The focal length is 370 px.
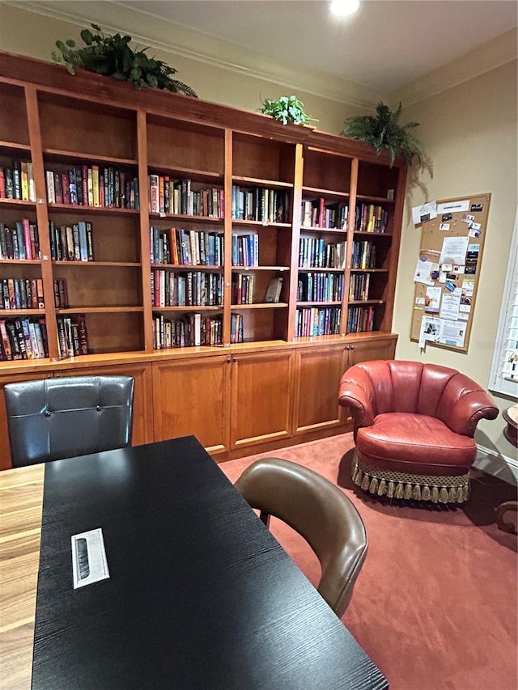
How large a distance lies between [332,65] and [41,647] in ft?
11.7

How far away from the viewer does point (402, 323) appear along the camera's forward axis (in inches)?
132

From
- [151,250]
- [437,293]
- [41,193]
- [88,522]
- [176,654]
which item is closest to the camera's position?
[176,654]

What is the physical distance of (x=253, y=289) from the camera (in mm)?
2959

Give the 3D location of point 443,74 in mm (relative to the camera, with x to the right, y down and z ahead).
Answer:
(1416, -2070, 2803)

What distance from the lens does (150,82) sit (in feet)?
6.80

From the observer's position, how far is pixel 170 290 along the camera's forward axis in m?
2.55

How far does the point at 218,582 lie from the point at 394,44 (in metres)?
3.29

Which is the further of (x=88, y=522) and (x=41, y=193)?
(x=41, y=193)

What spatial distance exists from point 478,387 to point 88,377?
7.67 ft

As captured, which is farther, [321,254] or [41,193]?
[321,254]

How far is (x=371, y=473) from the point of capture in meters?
2.32

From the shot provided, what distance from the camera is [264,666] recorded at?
64 centimetres

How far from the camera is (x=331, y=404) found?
10.5 ft

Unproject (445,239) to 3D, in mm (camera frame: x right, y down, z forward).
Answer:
(1485, -838, 2914)

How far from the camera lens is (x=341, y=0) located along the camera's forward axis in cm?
204

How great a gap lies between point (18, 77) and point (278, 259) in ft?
6.35

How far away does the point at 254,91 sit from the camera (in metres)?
2.79

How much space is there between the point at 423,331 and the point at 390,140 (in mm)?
1572

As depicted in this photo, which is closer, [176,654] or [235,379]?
[176,654]

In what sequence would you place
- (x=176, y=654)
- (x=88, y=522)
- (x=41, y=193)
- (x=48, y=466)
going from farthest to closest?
1. (x=41, y=193)
2. (x=48, y=466)
3. (x=88, y=522)
4. (x=176, y=654)

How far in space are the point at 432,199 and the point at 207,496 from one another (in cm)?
300

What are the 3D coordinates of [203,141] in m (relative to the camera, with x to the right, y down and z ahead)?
(-0.39, -1.45, 2.60)
